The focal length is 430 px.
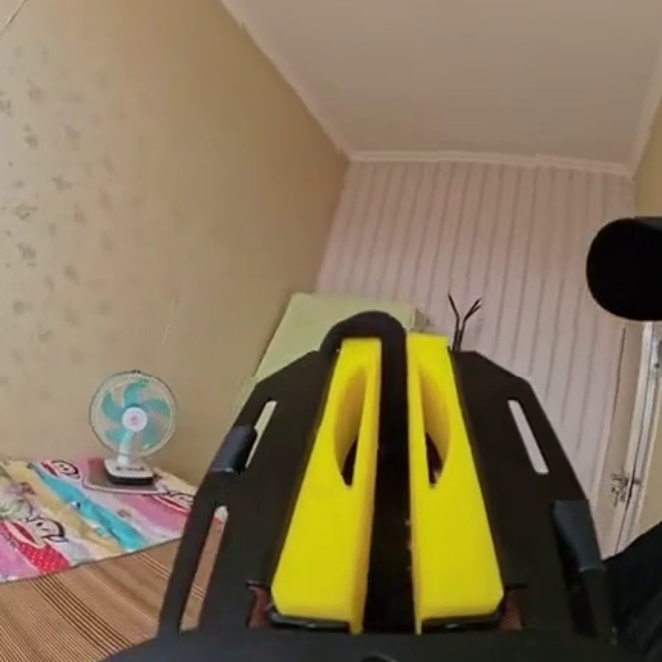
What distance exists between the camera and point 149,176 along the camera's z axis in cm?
197.7

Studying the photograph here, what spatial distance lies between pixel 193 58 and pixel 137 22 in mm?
393

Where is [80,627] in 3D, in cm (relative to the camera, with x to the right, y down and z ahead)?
(-60.8, 66.4, 77.5)

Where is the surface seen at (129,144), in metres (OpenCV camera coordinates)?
(-0.970, -0.866, 1.844)

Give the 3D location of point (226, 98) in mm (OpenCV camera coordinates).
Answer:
(-632, -1312, 2258)

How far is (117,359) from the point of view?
1989mm

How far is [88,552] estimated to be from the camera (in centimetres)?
111.1

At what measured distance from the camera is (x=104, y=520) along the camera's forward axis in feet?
4.438

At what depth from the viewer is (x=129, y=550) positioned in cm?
120.3

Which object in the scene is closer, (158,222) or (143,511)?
(143,511)

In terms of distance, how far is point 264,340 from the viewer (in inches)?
114.11

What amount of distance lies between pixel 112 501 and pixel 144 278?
3.493 feet

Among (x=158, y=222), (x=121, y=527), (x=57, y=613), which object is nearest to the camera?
(x=57, y=613)

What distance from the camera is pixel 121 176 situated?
6.061 feet

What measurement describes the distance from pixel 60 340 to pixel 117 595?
117.2cm

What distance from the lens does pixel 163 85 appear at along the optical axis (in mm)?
1901

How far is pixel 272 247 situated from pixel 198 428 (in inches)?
48.42

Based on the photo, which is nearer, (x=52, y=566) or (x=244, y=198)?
(x=52, y=566)

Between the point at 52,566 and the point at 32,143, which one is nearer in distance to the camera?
the point at 52,566

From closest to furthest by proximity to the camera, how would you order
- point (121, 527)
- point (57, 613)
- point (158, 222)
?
point (57, 613), point (121, 527), point (158, 222)

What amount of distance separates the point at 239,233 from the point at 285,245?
0.442m

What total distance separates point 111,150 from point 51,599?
175.4 cm

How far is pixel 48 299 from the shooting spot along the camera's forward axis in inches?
65.01
